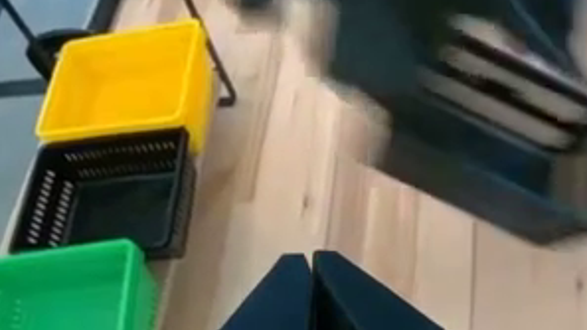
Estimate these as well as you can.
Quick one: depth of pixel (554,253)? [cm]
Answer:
Roughly 50.7 centimetres.
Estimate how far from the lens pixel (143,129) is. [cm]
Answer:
The depth is 55.7 centimetres.
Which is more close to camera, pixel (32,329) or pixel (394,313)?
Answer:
Pretty sure it's pixel (394,313).
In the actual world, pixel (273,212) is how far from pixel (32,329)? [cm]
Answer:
Best guess: 23.8 centimetres.
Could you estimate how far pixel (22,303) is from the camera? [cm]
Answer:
I'd estimate 54.6 centimetres.
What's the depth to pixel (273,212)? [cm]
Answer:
Somewhere near 60.2 centimetres.
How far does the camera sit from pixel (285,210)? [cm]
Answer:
Pixel (285,210) sits about 60.0 centimetres away.
